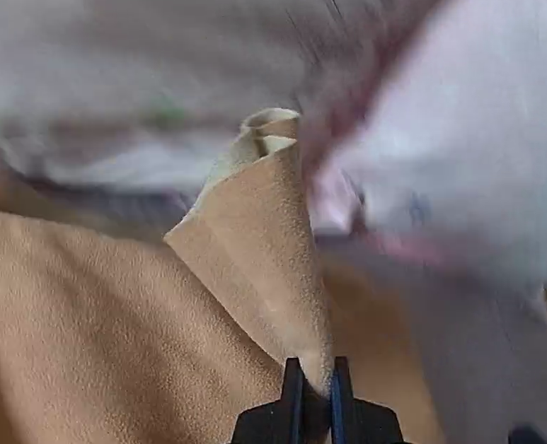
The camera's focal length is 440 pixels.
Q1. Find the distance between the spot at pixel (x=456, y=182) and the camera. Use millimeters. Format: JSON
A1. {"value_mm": 405}

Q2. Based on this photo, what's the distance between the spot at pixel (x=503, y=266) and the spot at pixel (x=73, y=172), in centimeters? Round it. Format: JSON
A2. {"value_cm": 49}

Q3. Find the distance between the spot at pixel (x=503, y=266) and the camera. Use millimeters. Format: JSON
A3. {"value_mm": 501}

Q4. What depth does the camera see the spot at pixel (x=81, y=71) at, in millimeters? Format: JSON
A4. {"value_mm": 218}

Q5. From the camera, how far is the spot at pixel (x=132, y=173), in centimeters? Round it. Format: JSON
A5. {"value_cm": 28}

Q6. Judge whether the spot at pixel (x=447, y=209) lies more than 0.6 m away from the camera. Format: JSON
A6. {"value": false}

